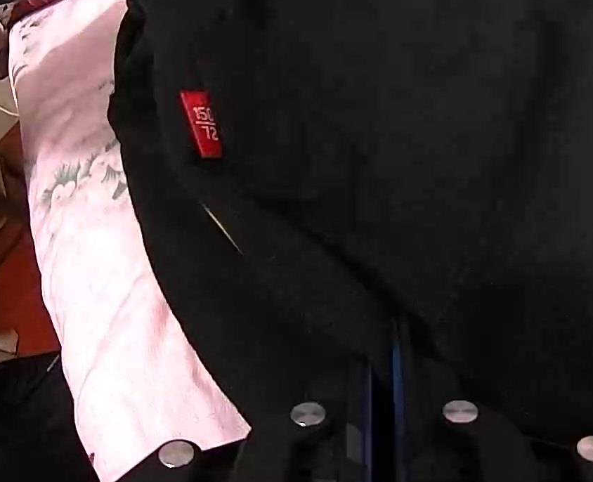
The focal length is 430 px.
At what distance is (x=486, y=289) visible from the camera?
11.4 centimetres

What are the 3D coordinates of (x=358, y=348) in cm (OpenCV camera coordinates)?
(1.6, 2.9, 11.4)

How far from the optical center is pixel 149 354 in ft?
0.471

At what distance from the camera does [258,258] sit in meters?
0.134

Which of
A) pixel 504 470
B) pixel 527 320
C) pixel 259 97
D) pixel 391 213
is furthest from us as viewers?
pixel 259 97

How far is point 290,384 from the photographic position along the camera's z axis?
118mm

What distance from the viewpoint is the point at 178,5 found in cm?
17.3

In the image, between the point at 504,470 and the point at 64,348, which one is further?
the point at 64,348

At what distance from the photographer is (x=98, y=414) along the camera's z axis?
141 mm

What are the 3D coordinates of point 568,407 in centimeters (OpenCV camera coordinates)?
(7.3, 4.8, 9.6)

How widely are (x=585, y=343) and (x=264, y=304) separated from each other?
0.313 feet

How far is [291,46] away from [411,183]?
0.081 m

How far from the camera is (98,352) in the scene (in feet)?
0.499

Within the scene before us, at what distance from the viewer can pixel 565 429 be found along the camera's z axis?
0.096 metres

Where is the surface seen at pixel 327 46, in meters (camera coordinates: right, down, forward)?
(0.010, -0.079, 0.163)

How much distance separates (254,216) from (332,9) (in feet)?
0.340

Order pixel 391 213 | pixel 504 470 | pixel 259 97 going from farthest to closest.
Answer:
pixel 259 97 > pixel 391 213 > pixel 504 470

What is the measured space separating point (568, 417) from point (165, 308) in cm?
13.5

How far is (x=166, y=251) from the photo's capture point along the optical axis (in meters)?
0.149

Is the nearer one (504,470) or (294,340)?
(504,470)

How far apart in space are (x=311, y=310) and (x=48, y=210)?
6.13 inches

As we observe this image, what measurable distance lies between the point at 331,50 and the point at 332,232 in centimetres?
7.9

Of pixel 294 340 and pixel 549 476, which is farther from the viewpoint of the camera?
pixel 294 340
